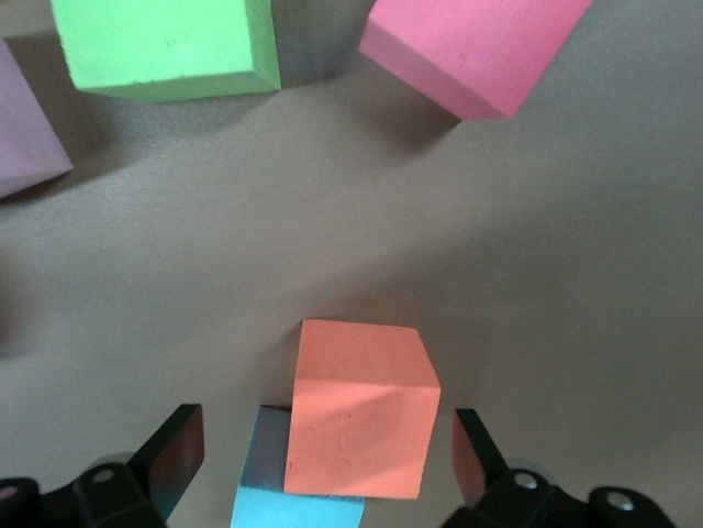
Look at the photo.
Input: how to center the jaws on the light-blue cube @ (x=261, y=505)? left or right, up or down, how much
Output: Left: 1.2 inches, down: 1.8 inches.
Input: Is the block @ (x=367, y=385) located on the left relative to the gripper in this image? (yes/no)
Output: No.
Input: Compute the distance along the gripper's forward axis from the finger tips to the light-blue cube @ (x=261, y=505).
Output: Approximately 0.9 inches.
Input: How far should the fingers shift up or down, in the wrist frame, to be in line with the block @ (x=367, y=385)?
Output: Up: 0.5 inches.
